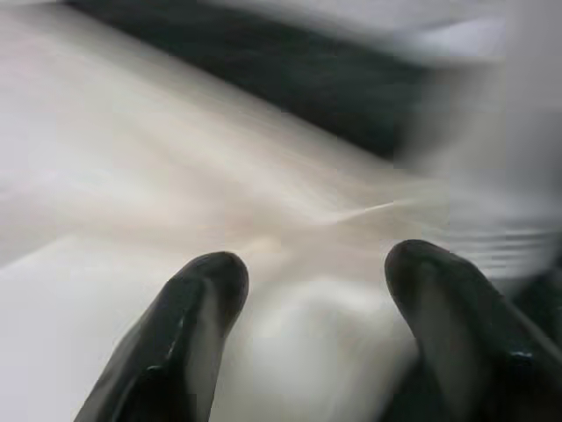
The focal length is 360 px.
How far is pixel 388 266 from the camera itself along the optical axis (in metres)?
0.102

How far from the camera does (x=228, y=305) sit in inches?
3.54

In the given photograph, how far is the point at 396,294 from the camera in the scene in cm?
9.8

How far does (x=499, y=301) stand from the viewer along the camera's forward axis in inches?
2.57

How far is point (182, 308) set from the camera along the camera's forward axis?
0.068 m

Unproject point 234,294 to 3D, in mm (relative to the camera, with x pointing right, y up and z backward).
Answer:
(-15, -21, -93)

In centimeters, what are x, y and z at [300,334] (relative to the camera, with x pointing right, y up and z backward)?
(0.4, -4.2, -12.6)

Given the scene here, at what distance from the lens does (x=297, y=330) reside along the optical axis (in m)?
0.126

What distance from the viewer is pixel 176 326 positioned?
6.5 cm

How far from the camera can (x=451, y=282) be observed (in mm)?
72

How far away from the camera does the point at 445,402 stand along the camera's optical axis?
0.073m
